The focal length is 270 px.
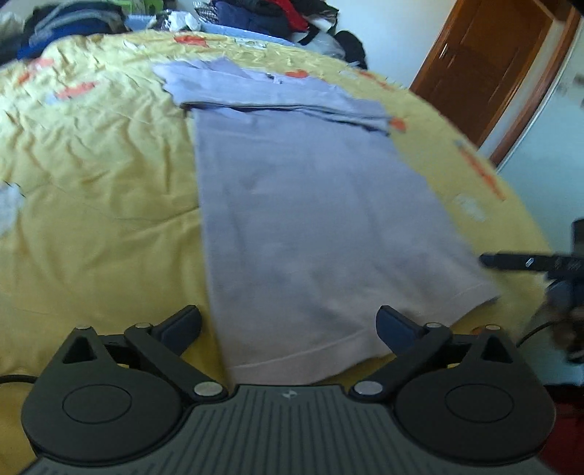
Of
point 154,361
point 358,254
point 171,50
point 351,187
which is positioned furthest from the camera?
point 171,50

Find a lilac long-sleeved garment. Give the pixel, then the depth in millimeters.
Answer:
(313, 204), 228 millimeters

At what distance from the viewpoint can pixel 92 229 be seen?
147 mm

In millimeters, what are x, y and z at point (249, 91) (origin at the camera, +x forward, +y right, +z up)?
(334, -55, 208)

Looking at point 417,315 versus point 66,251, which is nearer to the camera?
point 66,251

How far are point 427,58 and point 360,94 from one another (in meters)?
1.862

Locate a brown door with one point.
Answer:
(489, 65)

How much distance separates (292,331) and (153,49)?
0.559m

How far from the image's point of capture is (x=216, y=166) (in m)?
0.218

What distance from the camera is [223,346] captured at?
0.438ft

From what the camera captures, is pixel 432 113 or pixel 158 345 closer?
pixel 158 345

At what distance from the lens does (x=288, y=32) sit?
133.1 cm

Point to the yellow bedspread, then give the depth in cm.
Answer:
(98, 190), 16.5 cm

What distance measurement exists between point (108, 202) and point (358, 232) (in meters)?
0.196

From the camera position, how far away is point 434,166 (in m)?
0.410

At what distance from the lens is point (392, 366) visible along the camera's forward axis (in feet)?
0.219

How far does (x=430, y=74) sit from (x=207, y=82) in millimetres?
2210

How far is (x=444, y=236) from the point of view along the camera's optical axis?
10.62 inches

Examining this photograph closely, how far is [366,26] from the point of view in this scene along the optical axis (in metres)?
1.577

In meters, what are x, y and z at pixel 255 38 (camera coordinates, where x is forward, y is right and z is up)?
(0.703, -0.111, 0.664)
